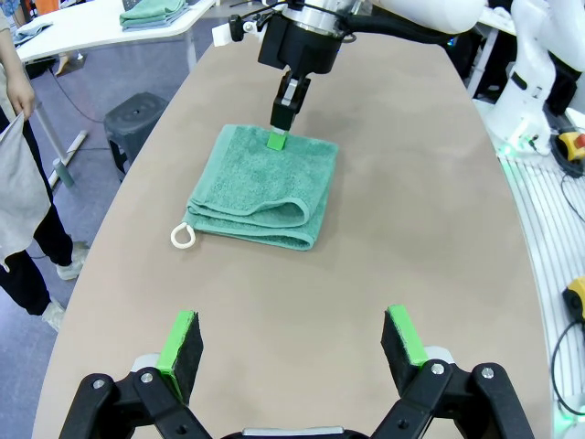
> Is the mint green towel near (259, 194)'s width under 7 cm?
no
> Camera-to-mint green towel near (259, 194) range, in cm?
Maybe 41.8 cm.
